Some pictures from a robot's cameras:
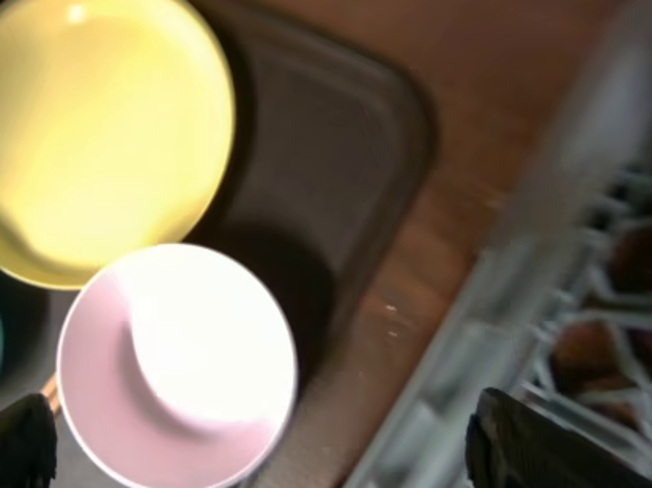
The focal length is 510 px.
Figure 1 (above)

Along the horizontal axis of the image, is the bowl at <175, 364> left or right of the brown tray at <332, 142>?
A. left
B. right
A
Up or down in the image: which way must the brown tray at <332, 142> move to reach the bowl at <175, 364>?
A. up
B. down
B
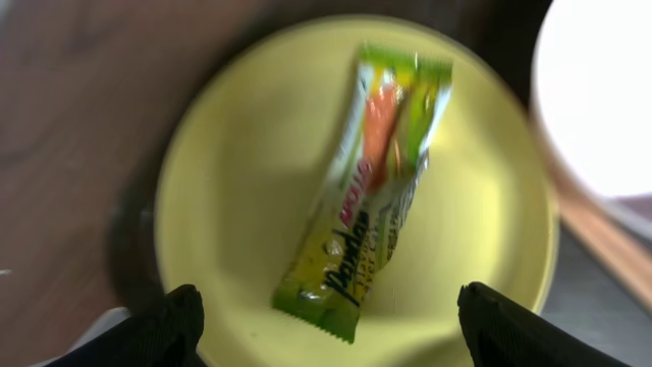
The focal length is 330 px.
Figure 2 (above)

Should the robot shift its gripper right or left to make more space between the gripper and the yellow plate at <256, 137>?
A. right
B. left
A
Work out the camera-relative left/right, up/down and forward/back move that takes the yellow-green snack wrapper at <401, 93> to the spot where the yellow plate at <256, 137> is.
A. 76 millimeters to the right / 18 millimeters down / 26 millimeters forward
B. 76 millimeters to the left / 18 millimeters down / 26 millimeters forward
B
